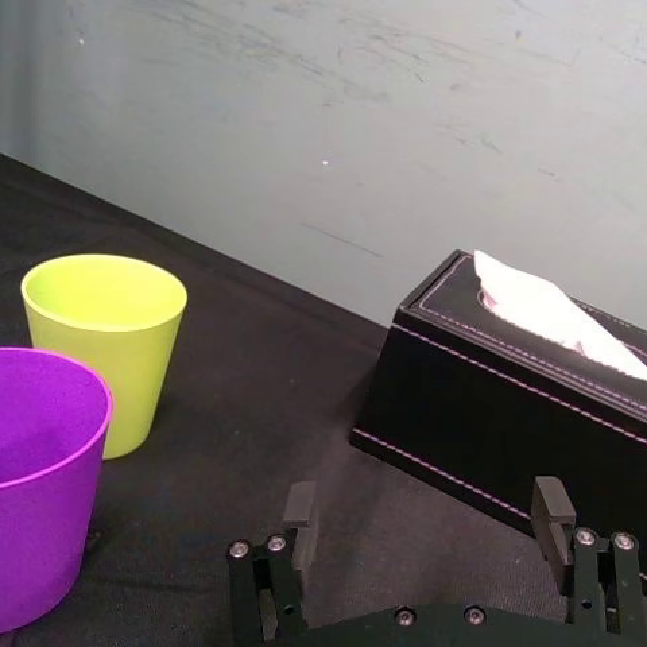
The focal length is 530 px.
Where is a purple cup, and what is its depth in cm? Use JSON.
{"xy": [31, 407], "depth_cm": 19.2}
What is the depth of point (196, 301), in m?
0.394
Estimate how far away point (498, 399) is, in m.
0.268
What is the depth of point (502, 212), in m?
0.630
